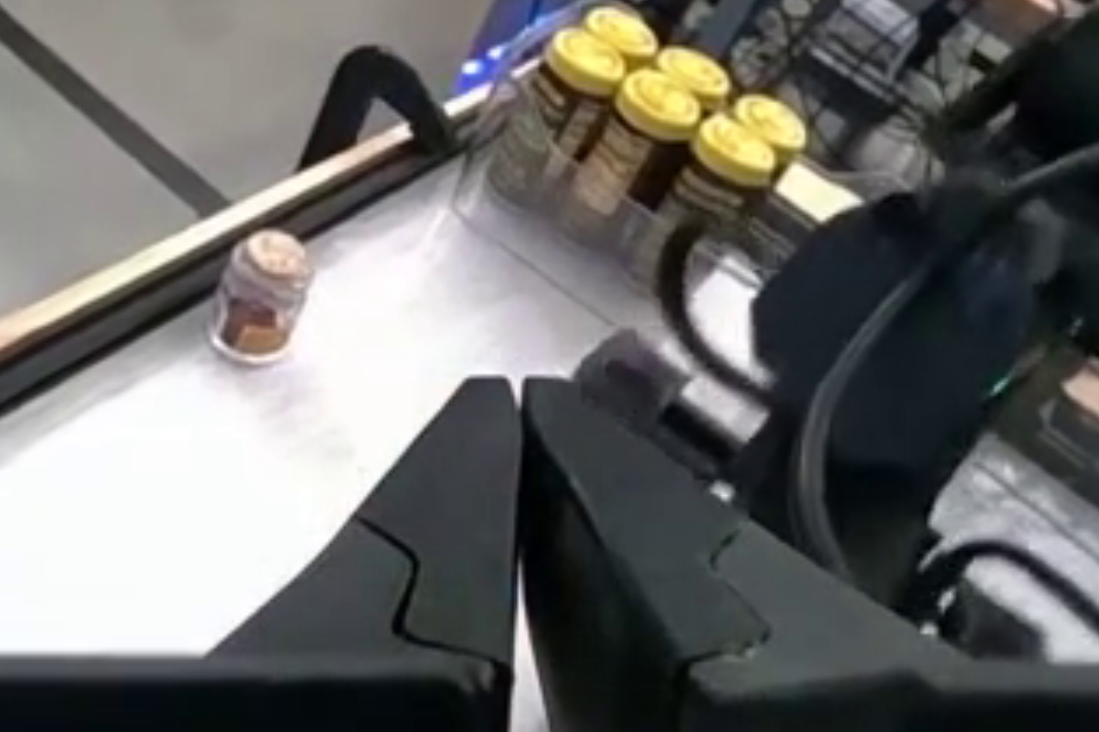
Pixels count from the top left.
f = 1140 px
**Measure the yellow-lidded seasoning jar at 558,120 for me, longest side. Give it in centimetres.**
about 11.0 cm

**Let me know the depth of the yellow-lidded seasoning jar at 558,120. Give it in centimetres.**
about 68.5 cm

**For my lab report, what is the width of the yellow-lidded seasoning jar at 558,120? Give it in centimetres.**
about 5.1 cm

